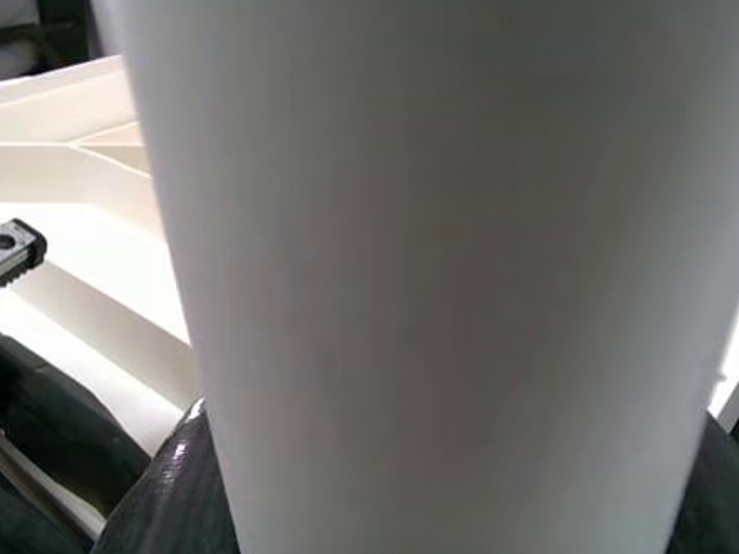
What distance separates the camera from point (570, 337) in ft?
0.170

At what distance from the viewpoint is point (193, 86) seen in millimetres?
50

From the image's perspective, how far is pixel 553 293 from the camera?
0.050 metres

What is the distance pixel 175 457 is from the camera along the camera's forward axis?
6.7 cm

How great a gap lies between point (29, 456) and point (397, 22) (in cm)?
15.4

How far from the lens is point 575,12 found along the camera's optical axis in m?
0.043

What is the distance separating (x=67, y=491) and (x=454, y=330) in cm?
14.1

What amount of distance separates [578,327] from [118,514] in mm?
46

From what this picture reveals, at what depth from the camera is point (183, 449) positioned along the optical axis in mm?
68

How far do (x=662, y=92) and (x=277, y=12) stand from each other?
2.6 centimetres

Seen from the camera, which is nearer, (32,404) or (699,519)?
(699,519)

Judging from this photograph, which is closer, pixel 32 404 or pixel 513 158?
pixel 513 158

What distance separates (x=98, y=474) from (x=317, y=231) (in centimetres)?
13.0

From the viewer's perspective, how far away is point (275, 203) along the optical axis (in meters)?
0.050

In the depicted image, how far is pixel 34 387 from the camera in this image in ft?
0.520

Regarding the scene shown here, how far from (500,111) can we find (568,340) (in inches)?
0.73

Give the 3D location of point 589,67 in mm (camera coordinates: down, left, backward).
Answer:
(-14, -14, -45)

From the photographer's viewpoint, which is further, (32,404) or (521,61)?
(32,404)

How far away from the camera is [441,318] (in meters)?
0.051

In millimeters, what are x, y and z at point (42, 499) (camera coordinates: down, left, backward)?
(54, 79, -159)

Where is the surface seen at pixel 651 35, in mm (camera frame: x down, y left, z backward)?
(-16, -18, -44)
